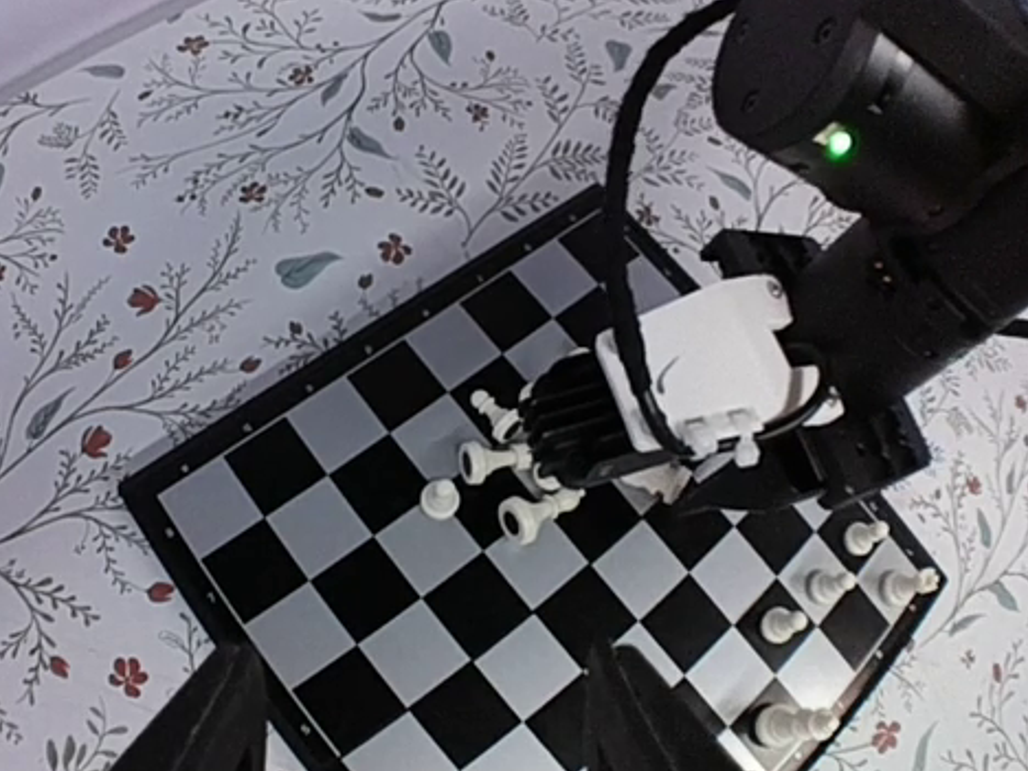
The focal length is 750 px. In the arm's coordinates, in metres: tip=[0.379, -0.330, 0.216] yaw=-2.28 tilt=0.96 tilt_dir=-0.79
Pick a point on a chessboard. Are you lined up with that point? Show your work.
Chessboard: pixel (422, 642)
Where the gripper would land, going straight down: (371, 685)
Error right in the picture ~ 0.019 m
Error up in the picture ~ 0.018 m
Picture right, in the arm's axes = (cos(yaw), sin(yaw)) = (cos(-2.28), sin(-2.28)) = (-0.651, -0.759)
Picture up, in the arm's axes = (-sin(yaw), cos(yaw)) = (0.759, -0.651)
Move = error right * picture right + error up * picture up = 0.019 * (-0.651, -0.759) + 0.018 * (0.759, -0.651) = (0.001, -0.026) m
Target = tip + move = (0.379, -0.330) + (0.001, -0.026) = (0.380, -0.356) m
Distance to move = sqrt(0.001**2 + (-0.026)**2) = 0.026 m
Lined up (within 0.02 m)? 0.026 >= 0.02, so no
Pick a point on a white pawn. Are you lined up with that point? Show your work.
White pawn: pixel (901, 587)
Where the gripper would land, going straight down: (371, 685)
Error right in the picture ~ 0.248 m
Error up in the picture ~ 0.024 m
Picture right, in the arm's axes = (cos(yaw), sin(yaw)) = (cos(-2.28), sin(-2.28)) = (-0.651, -0.759)
Picture up, in the arm's axes = (-sin(yaw), cos(yaw)) = (0.759, -0.651)
Move = error right * picture right + error up * picture up = 0.248 * (-0.651, -0.759) + 0.024 * (0.759, -0.651) = (-0.143, -0.204) m
Target = tip + move = (0.379, -0.330) + (-0.143, -0.204) = (0.236, -0.534) m
Distance to move = sqrt((-0.143)**2 + (-0.204)**2) = 0.249 m
Lined up (within 0.02 m)? 0.249 >= 0.02, so no
